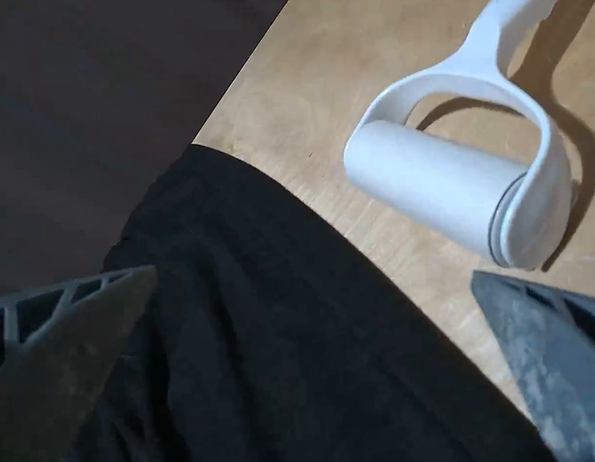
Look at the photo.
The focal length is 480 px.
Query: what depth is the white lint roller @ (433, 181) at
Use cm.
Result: Looks like 20.4 centimetres.
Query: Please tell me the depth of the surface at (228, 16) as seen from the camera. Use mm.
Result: Its depth is about 1074 millimetres.
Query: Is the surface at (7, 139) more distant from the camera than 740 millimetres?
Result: Yes
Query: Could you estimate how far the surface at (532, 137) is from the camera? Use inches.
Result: I'd estimate 8.6 inches.
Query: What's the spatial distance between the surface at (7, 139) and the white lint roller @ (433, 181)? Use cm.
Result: Straight line: 114.3 centimetres.
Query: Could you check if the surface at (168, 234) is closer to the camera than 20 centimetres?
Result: No
